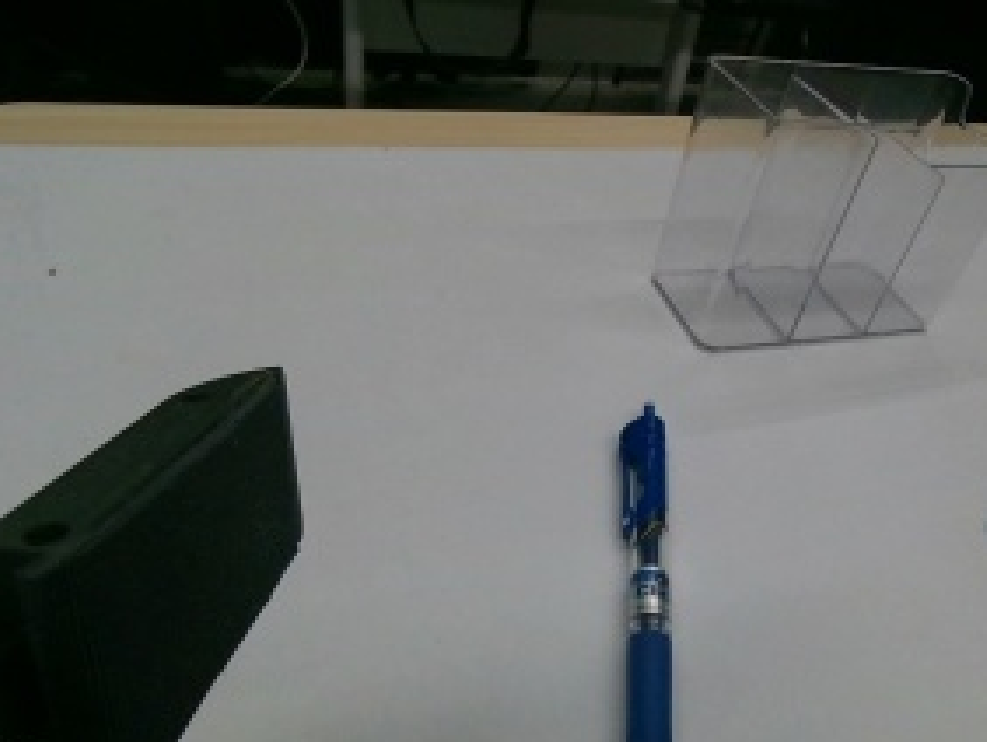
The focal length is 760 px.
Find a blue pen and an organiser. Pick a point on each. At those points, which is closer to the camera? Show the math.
Blue pen: at (642, 435), depth ≈ 25.5 cm
Organiser: at (845, 183), depth ≈ 28.2 cm
Comparison: 25.5 < 28.2
Closer: blue pen
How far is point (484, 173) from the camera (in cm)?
39.9
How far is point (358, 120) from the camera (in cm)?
46.2
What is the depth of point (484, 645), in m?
0.198
